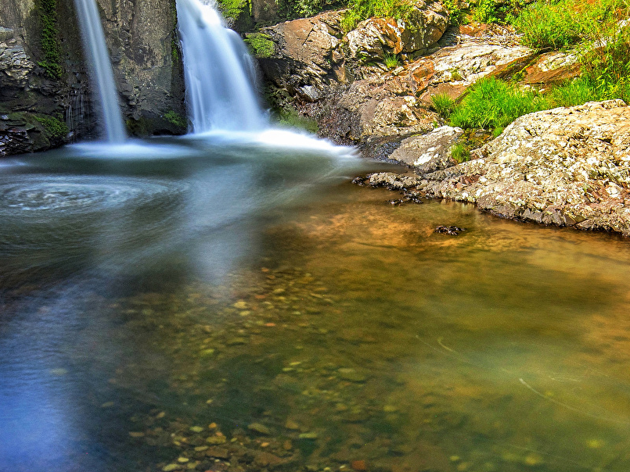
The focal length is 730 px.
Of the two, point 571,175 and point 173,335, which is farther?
point 571,175

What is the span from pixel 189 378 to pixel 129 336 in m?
0.95

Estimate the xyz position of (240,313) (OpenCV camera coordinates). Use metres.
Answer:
(-0.58, 0.63, 5.90)

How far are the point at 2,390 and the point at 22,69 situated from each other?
9.14 meters

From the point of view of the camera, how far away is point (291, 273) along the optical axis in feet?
22.5

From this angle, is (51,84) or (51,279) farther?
(51,84)

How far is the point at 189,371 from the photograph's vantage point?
4.88 metres

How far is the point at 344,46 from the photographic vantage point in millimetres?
14464

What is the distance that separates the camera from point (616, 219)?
8011 millimetres

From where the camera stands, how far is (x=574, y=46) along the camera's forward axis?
40.0ft

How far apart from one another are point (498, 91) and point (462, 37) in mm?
3118

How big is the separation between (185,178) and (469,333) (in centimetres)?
666

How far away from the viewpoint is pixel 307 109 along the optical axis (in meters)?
14.3

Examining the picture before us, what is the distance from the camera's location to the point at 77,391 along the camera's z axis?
469cm

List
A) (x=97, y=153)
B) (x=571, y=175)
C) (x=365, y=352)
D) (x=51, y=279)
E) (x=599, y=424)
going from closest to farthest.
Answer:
(x=599, y=424)
(x=365, y=352)
(x=51, y=279)
(x=571, y=175)
(x=97, y=153)

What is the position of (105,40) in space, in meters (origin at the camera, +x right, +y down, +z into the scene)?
(-3.78, -3.56, 13.81)

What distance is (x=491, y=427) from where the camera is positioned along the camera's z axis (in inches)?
163

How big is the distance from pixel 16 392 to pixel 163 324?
1308mm

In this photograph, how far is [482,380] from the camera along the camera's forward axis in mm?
4714

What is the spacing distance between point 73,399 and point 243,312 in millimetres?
1668

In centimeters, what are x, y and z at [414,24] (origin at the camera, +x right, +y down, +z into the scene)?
(197, -409, 1427)

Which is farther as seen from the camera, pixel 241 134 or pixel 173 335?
pixel 241 134

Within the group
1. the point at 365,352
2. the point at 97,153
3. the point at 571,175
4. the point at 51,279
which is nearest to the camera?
the point at 365,352
